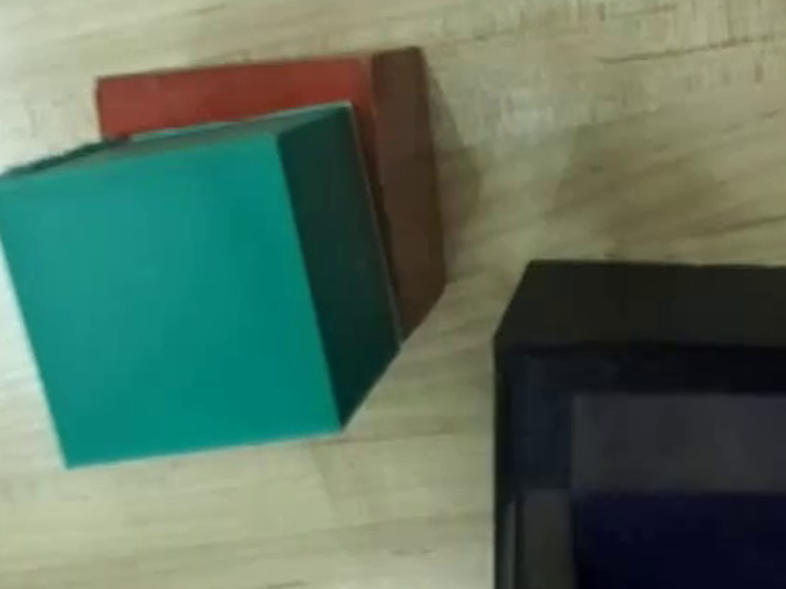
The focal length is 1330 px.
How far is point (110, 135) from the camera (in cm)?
22.8
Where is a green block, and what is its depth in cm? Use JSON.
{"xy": [188, 237], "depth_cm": 18.6}
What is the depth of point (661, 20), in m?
0.26
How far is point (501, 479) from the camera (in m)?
0.22
